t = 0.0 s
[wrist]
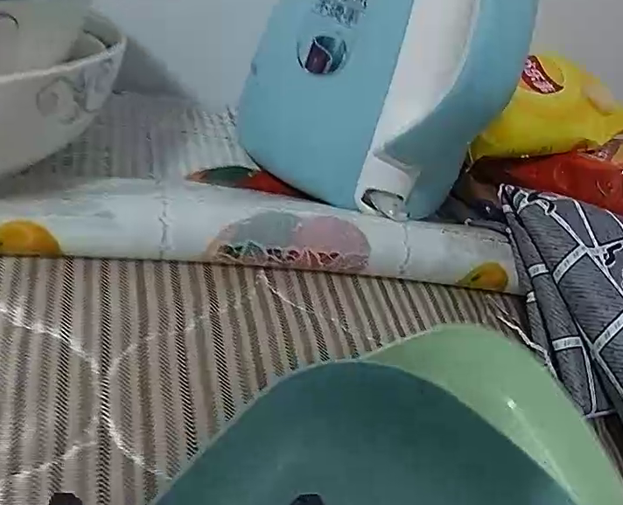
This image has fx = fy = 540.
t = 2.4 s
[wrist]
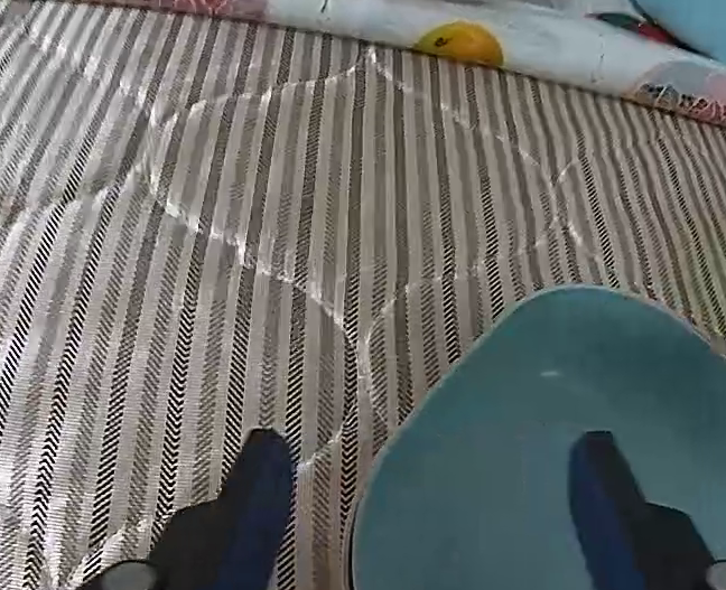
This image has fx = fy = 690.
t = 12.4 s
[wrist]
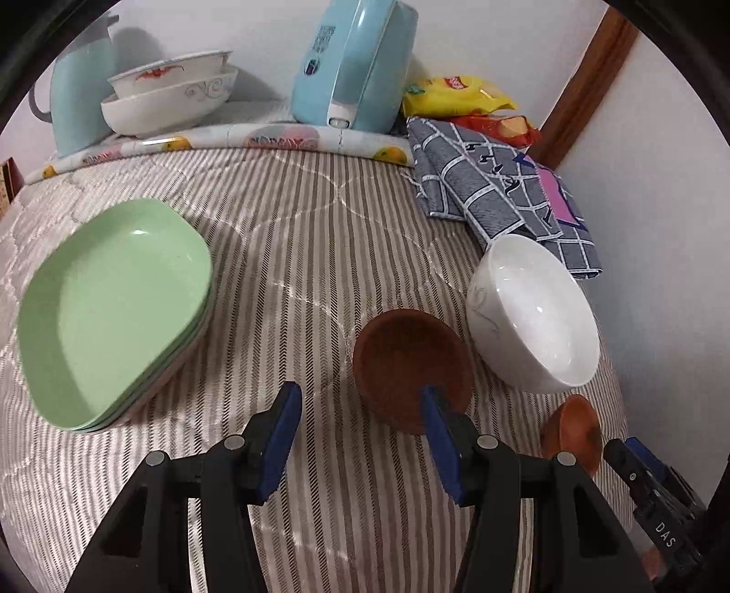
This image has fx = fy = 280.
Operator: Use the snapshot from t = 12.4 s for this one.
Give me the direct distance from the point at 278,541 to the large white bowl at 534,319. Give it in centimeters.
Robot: 23.7
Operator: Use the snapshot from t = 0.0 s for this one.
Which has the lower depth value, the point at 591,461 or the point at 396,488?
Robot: point at 396,488
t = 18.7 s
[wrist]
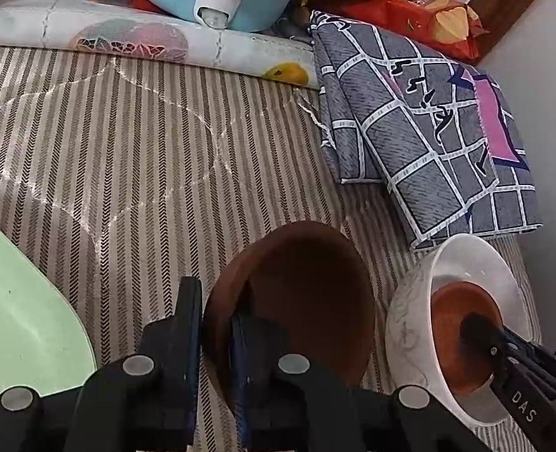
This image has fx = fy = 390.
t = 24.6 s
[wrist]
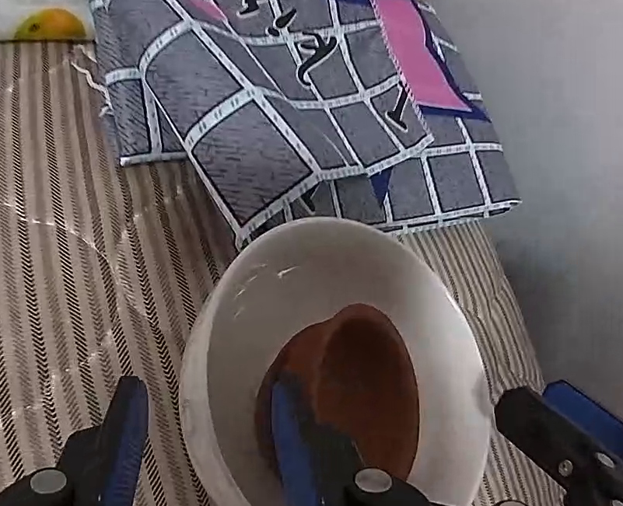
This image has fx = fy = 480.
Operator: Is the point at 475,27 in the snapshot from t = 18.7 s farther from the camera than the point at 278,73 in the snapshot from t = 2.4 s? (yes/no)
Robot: Yes.
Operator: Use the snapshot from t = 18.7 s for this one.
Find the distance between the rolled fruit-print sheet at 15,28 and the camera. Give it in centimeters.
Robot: 18.6
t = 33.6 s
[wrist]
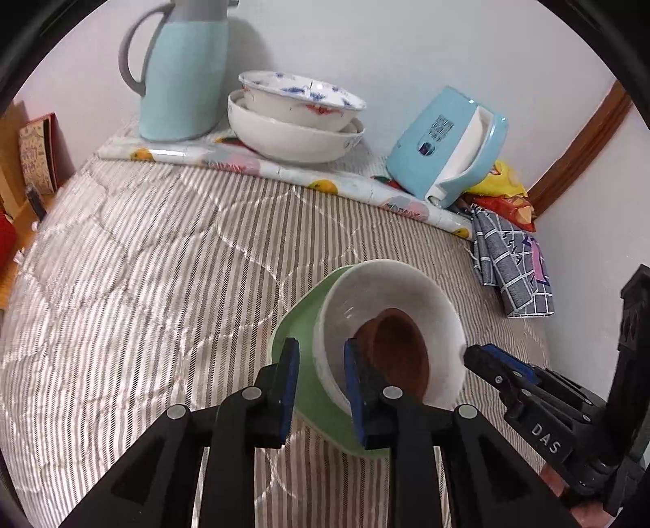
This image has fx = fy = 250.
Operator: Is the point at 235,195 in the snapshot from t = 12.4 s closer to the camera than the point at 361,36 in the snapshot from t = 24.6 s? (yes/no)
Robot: Yes.
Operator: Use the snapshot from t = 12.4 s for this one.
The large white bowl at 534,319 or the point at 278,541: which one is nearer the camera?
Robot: point at 278,541
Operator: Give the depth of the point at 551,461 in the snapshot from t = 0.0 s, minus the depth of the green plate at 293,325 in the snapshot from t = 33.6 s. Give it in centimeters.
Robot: 4.5
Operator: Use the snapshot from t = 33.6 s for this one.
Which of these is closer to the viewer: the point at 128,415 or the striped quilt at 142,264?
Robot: point at 128,415
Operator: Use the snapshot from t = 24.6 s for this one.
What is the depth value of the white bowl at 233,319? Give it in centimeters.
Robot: 14.3
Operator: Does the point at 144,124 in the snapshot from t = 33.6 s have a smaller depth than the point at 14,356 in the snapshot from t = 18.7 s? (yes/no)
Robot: No.
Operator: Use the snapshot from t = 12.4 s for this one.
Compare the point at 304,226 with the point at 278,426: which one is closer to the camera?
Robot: point at 278,426
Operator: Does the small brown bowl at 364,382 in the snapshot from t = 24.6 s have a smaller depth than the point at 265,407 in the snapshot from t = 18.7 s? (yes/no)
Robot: No.
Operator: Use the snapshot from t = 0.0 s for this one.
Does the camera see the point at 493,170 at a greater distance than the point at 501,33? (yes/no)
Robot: Yes.
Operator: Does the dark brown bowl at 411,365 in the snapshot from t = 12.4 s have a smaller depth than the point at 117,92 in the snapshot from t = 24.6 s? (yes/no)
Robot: Yes.
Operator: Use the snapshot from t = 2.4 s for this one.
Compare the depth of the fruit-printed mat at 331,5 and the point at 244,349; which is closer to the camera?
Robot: point at 244,349
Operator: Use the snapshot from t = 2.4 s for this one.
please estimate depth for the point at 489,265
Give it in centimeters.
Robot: 22.5
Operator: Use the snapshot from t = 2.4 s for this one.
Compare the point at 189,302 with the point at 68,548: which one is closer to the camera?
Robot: point at 68,548
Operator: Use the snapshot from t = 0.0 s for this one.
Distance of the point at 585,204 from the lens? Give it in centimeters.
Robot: 31.6
